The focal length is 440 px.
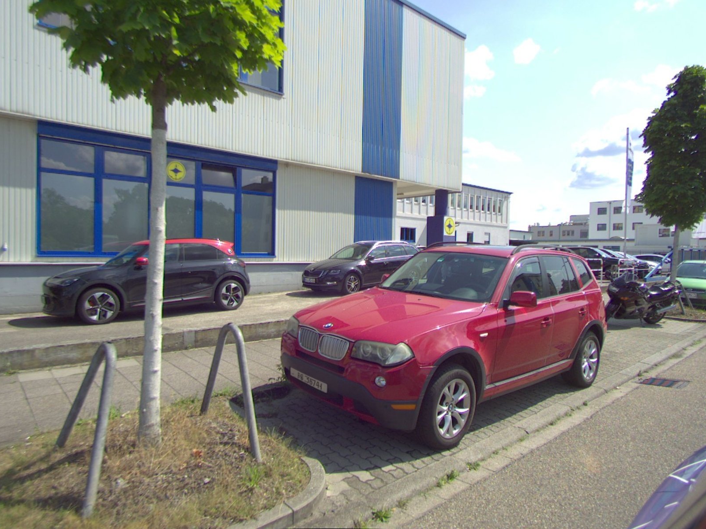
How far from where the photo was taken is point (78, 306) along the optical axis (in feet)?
26.0

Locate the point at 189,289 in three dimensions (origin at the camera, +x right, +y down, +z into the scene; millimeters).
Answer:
(-3514, 511, 9261)

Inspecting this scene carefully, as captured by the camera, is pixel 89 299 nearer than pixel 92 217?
Yes

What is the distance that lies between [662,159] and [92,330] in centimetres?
1418

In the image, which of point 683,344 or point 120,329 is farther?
point 683,344

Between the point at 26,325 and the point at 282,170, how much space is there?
7922 millimetres

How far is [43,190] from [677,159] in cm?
1549

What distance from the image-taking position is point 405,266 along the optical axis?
17.4 feet

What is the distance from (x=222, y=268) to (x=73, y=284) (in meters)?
2.94

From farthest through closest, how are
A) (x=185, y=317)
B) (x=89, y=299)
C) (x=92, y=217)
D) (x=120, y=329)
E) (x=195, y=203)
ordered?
1. (x=195, y=203)
2. (x=92, y=217)
3. (x=185, y=317)
4. (x=89, y=299)
5. (x=120, y=329)

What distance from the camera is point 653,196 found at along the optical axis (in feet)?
39.3

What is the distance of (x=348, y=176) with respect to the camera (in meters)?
15.4

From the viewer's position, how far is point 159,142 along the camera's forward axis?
9.29 ft

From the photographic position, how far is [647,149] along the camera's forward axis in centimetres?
1220

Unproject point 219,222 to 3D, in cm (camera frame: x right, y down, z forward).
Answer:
(-380, -116, 1230)

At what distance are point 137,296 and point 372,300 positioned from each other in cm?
628

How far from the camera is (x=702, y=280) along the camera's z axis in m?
13.3

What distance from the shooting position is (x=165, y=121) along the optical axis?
285 centimetres

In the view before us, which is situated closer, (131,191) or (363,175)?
(131,191)

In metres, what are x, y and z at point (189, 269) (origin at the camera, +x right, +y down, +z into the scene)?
(-3.51, 0.10, 9.24)

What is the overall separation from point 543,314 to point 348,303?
1978 mm

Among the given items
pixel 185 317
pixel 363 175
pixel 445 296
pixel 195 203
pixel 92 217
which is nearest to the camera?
pixel 445 296

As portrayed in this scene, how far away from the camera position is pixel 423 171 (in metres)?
17.6
